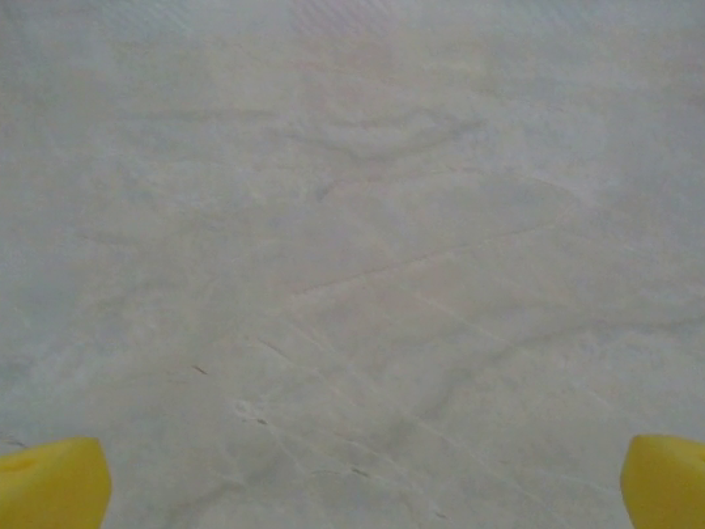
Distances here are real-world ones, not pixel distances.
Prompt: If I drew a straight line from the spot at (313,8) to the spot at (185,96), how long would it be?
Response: ~114mm

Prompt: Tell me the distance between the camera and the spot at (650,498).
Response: ~85mm

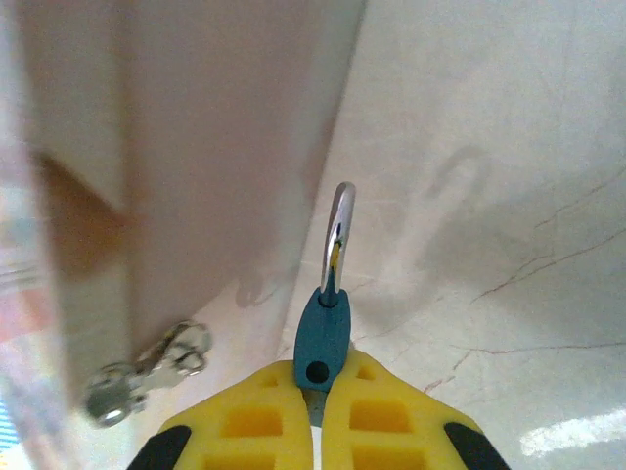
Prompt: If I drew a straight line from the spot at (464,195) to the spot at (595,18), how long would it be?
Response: ~44mm

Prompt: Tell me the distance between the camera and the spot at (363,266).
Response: ~130mm

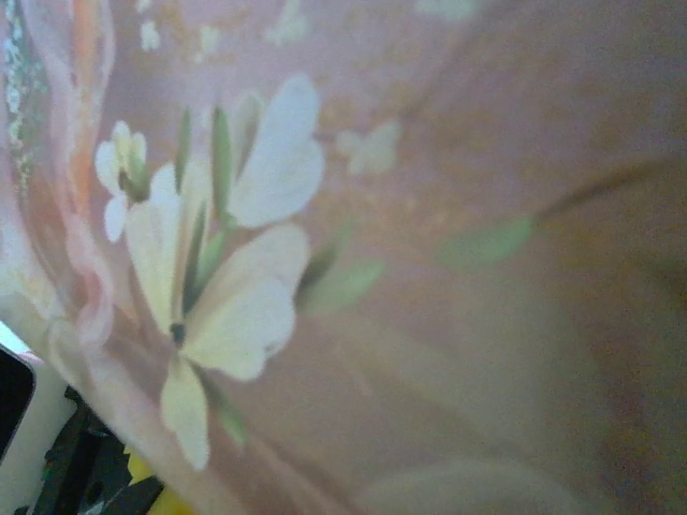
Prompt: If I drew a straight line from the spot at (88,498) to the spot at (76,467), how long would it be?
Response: ~9mm

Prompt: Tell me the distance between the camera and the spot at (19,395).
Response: ~115mm

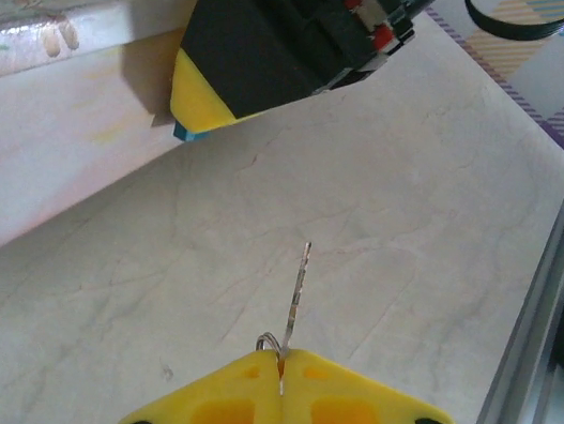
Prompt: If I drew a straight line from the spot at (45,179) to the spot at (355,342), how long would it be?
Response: ~200mm

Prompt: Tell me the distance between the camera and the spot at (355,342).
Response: ~268mm

